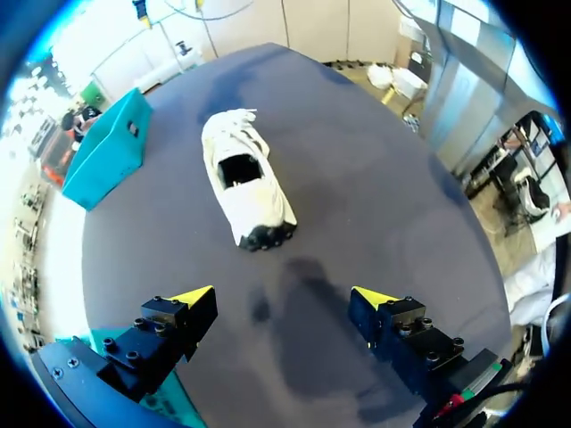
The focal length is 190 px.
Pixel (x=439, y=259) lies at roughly 22.3 centimetres from the camera.
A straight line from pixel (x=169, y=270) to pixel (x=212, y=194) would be 15.4 centimetres long.
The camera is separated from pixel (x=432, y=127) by 47.6 centimetres.
